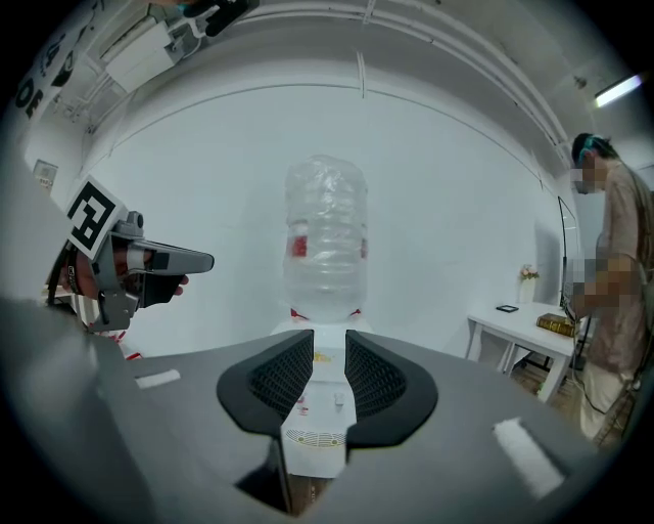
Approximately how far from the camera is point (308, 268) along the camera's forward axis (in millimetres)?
388

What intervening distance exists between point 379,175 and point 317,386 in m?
0.842

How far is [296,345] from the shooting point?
8.9 cm

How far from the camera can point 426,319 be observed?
65.1 cm

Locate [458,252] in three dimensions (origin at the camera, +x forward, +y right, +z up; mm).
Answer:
(670, 695, 23)

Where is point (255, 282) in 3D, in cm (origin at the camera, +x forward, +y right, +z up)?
(61.4, -29.6, -11.0)

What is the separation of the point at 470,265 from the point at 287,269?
940mm

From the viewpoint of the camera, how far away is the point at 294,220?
1.348 feet

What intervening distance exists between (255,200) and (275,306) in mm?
466

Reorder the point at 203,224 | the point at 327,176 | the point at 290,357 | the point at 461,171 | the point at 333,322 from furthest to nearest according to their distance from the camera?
the point at 461,171, the point at 203,224, the point at 333,322, the point at 327,176, the point at 290,357

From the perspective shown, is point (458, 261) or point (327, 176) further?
point (458, 261)

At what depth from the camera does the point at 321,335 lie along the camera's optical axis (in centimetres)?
38.2

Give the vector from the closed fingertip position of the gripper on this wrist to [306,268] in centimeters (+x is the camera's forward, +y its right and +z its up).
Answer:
(28.3, -4.4, 2.3)

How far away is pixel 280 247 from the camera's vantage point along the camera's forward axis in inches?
24.53

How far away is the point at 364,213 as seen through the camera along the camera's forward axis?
16.78 inches

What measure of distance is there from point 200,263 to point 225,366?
0.164m

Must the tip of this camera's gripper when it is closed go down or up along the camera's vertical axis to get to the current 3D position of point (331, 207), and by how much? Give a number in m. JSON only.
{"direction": "up", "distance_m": 0.177}

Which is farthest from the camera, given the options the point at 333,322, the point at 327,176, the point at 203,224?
the point at 203,224

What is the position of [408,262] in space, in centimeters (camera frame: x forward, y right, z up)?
(65.2, 37.1, -2.6)

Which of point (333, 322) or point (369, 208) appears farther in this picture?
point (369, 208)

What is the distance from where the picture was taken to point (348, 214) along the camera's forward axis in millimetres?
388

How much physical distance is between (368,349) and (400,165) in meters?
0.845

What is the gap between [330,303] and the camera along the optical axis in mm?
400

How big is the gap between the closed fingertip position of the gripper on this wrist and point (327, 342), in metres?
0.298

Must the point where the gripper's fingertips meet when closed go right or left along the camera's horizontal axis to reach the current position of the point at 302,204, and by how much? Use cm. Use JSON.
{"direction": "left", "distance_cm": 5.4}

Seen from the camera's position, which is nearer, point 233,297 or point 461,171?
point 233,297

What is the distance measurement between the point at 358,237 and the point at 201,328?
32.21 inches
